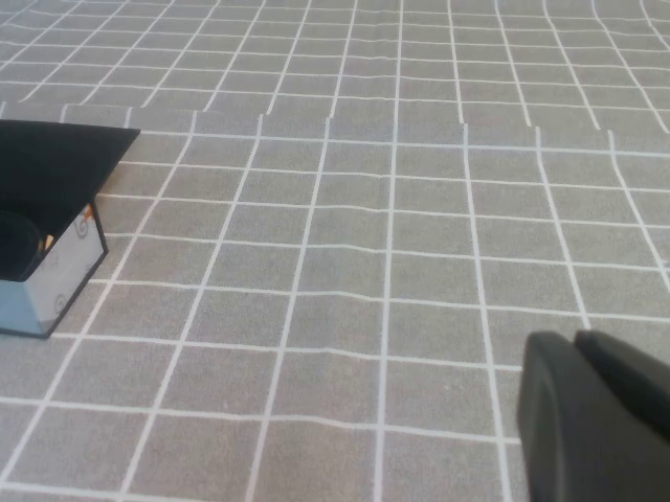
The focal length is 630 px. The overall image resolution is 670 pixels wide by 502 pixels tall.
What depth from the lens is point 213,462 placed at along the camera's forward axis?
0.262m

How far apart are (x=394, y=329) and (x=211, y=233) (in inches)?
5.18

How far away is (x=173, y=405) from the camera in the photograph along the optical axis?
0.285 meters

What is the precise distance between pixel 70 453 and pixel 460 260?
22.6 cm

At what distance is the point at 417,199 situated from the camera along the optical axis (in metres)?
0.417

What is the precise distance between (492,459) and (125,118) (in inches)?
14.93

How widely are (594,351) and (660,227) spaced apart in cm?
33.9

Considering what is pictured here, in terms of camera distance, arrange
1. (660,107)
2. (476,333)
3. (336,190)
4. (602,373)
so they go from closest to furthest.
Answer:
(602,373) < (476,333) < (336,190) < (660,107)

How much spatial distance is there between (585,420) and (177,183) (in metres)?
0.380

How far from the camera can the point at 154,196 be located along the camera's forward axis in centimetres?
41.5

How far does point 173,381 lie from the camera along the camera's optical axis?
295mm

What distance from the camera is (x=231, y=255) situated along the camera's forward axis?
0.367 m

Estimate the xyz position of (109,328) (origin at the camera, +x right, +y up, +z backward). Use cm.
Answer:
(-10.9, -3.6, -31.9)

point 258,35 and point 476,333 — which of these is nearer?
point 476,333

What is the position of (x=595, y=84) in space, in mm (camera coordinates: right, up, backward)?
(239, 155, -564)

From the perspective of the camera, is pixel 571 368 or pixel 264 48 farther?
pixel 264 48

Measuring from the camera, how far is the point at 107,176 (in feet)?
1.162

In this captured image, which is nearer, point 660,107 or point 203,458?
point 203,458

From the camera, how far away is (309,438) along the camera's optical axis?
27.2 centimetres

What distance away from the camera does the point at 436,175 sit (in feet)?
1.447

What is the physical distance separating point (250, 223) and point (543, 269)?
0.580 ft

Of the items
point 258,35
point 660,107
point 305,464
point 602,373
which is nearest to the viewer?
point 602,373

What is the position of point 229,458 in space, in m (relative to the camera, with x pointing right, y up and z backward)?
(-0.040, -0.084, -0.264)
